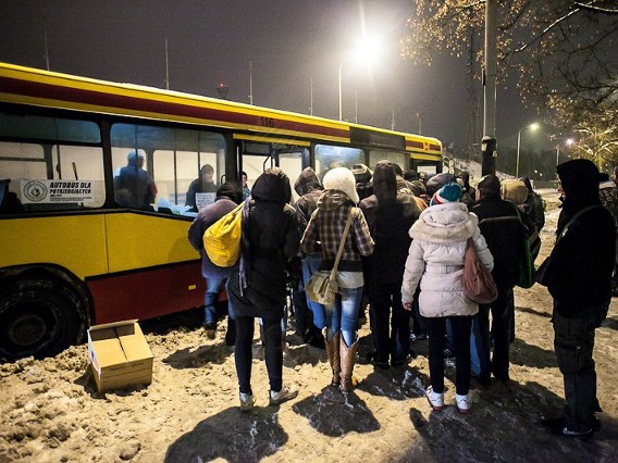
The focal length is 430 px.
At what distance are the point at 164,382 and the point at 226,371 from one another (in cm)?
64

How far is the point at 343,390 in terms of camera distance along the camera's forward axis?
414 cm

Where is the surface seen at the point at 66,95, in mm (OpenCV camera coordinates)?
(-2729, -1540, 4834)

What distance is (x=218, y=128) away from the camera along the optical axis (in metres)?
6.28

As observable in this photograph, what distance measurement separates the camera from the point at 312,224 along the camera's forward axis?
4.08 m

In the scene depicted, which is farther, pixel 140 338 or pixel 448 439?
pixel 140 338

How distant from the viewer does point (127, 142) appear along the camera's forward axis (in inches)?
210

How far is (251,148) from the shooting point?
675cm

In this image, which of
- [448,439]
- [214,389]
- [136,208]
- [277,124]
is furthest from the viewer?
[277,124]

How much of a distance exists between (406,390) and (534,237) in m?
2.21

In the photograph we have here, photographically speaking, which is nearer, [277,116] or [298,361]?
[298,361]

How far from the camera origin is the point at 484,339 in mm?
4150

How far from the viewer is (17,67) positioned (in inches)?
180

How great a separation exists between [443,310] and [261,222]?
169 cm

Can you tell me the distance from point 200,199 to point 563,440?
5.00 meters

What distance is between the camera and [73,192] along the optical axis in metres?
4.86

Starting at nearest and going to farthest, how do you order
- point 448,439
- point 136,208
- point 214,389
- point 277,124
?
point 448,439 < point 214,389 < point 136,208 < point 277,124

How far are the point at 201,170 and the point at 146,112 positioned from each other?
1071mm

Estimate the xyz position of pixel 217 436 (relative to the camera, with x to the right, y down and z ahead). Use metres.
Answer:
(-0.75, 1.67, 3.47)

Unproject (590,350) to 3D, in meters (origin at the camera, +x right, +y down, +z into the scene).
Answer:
(2.18, 0.92, 3.28)

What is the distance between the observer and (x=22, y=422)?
11.3ft

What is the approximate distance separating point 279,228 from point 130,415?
2132mm
